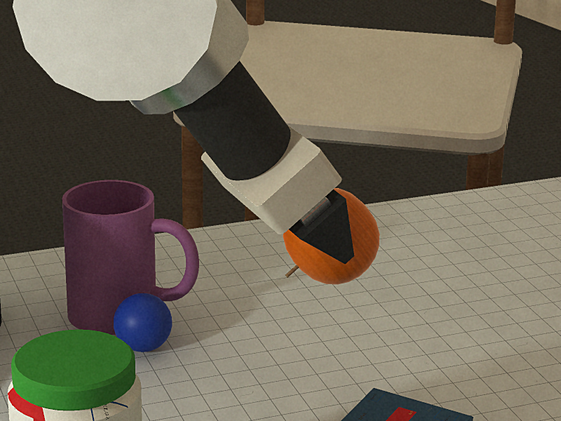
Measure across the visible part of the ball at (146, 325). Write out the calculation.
True size ≈ 4.2 cm
Edge pixels: (120, 303), (165, 340)
Size in pixels = sqrt((165 - 120)^2 + (340 - 303)^2) = 58 px
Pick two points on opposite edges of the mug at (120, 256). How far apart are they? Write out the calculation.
True size ≈ 9.9 cm
Edge pixels: (65, 259), (198, 253)
Size in pixels = sqrt((198 - 65)^2 + (259 - 253)^2) = 133 px
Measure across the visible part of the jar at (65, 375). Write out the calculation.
True size ≈ 6.8 cm
Edge pixels: (12, 375), (136, 375)
Size in pixels = 136 - 12 = 124 px
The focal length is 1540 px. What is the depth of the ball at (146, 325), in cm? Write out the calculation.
Distance from the camera = focal length * true size / size in pixels = 1540 * 4.2 / 58 = 111.5 cm
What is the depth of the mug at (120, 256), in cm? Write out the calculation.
Distance from the camera = focal length * true size / size in pixels = 1540 * 9.9 / 133 = 114.6 cm
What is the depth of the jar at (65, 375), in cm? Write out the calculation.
Distance from the camera = focal length * true size / size in pixels = 1540 * 6.8 / 124 = 84.5 cm
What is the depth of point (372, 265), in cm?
126.5
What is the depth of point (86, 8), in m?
0.825
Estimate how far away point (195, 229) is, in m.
1.324
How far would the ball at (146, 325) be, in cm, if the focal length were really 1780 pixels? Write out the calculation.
Distance from the camera = focal length * true size / size in pixels = 1780 * 4.2 / 58 = 128.9 cm
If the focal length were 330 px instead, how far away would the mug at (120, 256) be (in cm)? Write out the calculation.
Distance from the camera = focal length * true size / size in pixels = 330 * 9.9 / 133 = 24.6 cm
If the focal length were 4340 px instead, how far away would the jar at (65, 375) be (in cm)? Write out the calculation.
Distance from the camera = focal length * true size / size in pixels = 4340 * 6.8 / 124 = 238.0 cm
